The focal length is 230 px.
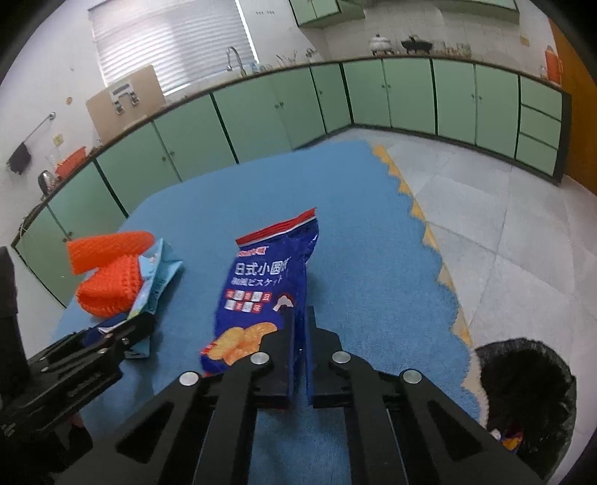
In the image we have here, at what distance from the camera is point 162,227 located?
1.038 feet

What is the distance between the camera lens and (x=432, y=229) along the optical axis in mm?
840

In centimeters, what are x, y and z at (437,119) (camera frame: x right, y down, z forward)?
(112.8, -109.8, 137.2)

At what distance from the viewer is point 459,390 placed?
82 millimetres

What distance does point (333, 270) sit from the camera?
0.17 m

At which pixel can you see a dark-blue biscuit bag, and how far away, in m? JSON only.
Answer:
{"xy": [269, 295], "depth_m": 0.140}

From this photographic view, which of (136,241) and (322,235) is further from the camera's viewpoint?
(136,241)

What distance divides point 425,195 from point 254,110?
4.186 ft

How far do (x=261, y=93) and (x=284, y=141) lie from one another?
1.477 ft

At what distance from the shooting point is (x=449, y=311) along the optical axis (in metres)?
0.12

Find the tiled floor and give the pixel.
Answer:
(504, 224)

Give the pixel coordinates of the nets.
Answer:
[108,280]

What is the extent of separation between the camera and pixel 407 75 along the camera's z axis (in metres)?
1.28

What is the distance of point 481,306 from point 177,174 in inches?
66.87

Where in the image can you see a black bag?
(530, 403)

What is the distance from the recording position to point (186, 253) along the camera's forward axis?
9.33 inches

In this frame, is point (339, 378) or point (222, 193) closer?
point (339, 378)

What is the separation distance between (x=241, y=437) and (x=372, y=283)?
0.414 feet

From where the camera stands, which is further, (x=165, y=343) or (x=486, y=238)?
(x=486, y=238)

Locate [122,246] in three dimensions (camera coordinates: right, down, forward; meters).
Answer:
(-0.219, -0.010, 0.223)

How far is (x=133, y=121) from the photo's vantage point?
1048mm
